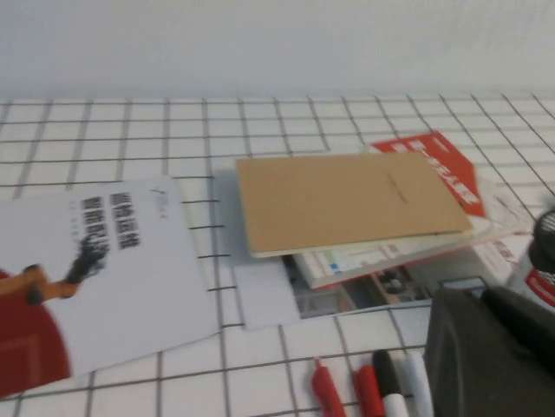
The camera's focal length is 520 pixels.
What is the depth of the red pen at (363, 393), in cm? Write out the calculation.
Real size ≈ 1.7 cm
Edges: (356, 395), (378, 390)
Size in the image = √((378 - 356)² + (395 - 390)²) = 23 px
Depth = focal length · real size / size in the image = 520 · 1.7 / 23 = 38.4 cm
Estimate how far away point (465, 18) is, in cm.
66.9
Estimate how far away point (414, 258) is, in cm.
48.2
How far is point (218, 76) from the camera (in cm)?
67.2
